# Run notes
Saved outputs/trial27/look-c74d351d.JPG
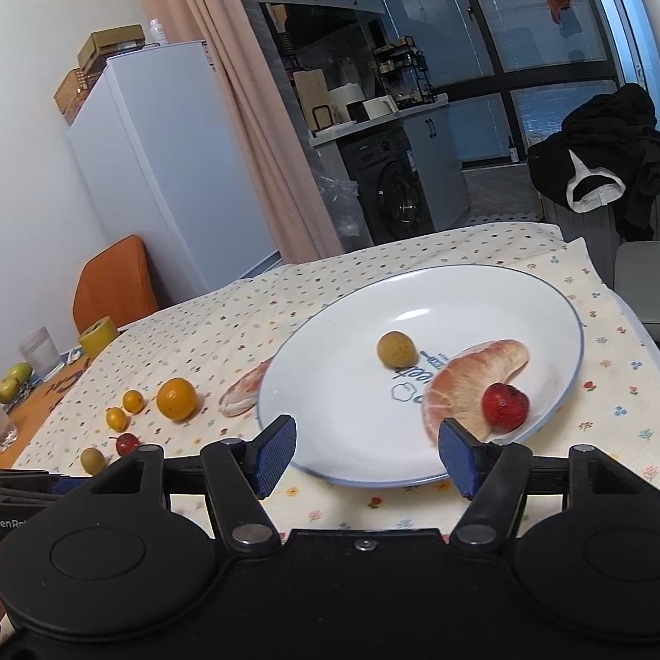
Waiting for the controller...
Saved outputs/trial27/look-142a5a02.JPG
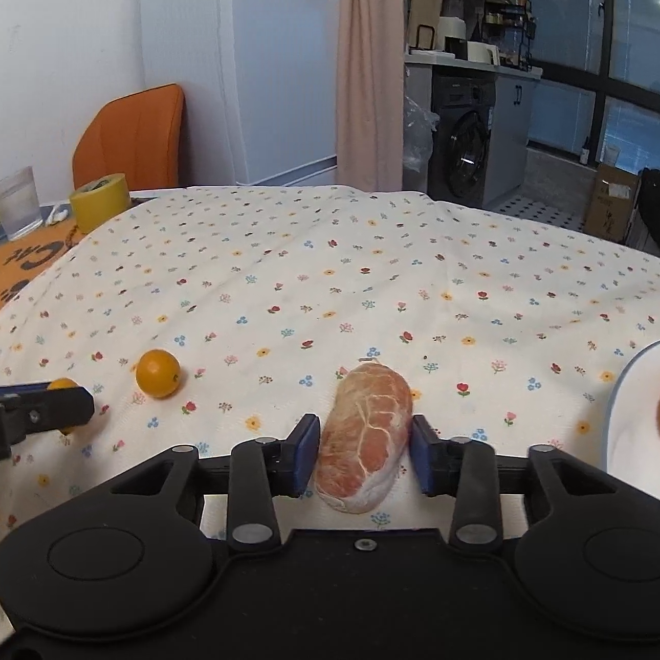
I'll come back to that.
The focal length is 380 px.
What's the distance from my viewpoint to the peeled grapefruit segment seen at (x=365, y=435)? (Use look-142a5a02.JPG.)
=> 0.131 meters
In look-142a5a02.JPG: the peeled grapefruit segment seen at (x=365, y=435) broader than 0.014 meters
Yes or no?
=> Yes
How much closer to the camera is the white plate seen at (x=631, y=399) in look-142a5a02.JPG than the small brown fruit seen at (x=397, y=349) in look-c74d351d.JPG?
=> 0.123 meters
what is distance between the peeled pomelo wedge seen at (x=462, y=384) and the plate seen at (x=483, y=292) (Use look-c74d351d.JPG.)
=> 0.099 meters
